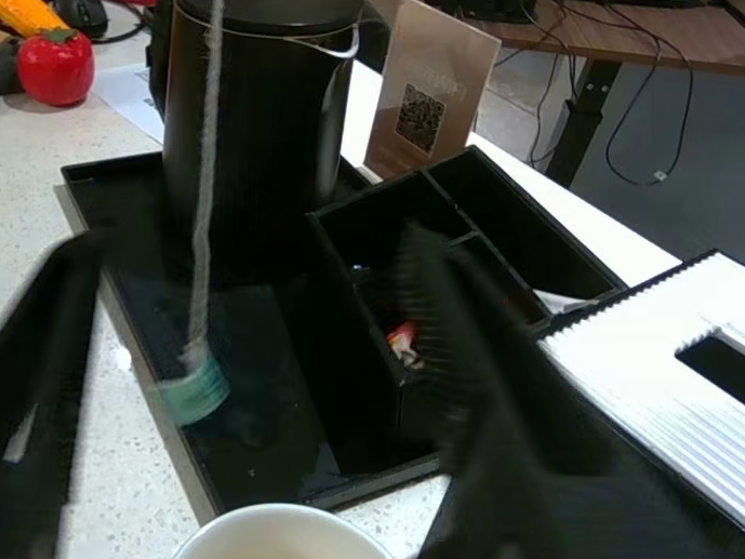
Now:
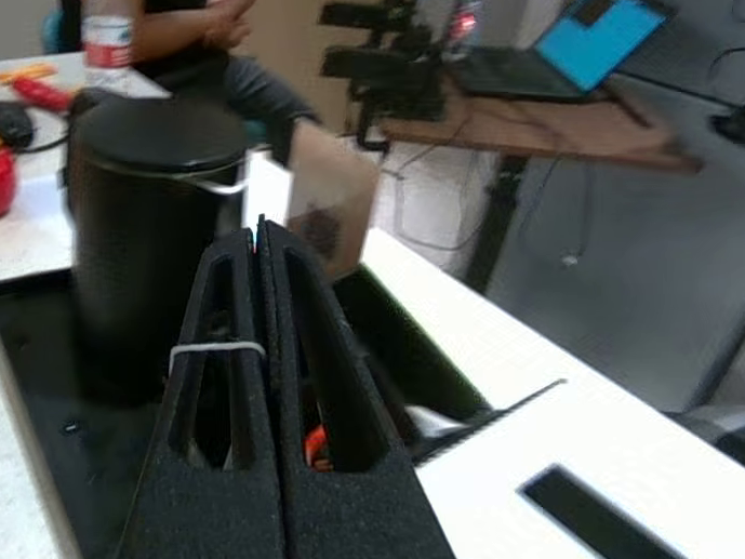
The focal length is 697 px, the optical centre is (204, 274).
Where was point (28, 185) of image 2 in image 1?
[103, 74]
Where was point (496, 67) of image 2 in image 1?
out of view
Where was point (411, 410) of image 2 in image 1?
[530, 289]
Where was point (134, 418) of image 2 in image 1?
[225, 300]
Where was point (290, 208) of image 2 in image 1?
[381, 100]
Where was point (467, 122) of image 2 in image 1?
[558, 25]
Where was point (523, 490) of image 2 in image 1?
[677, 354]
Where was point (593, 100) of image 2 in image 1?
[698, 4]
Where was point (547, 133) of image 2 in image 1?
[647, 37]
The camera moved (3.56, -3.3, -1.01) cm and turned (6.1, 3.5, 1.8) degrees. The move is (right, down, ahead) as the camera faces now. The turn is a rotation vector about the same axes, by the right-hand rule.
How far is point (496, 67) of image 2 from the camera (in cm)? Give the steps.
Match in image 1: out of view, so can't triangulate
Depth ≈ 134.0 cm
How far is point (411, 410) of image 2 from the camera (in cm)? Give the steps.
Match in image 1: (530, 289)
Lens distortion: small
Corrected for the turn = (530, 289) rotated by (-6.1, -3.5, -1.8) degrees = (483, 353)
Disparity in x = 483 - 411 = 72 px
Pixels from centre = 483 - 204 = 279 px
Depth = (focal length * move right - pixels from centre * move ahead) / disparity = (697 * 3.56 - 279 * (-1.01)) / 72 = (2481.32 - (-281.79)) / 72 = 2763.11 / 72 = 38.4 cm
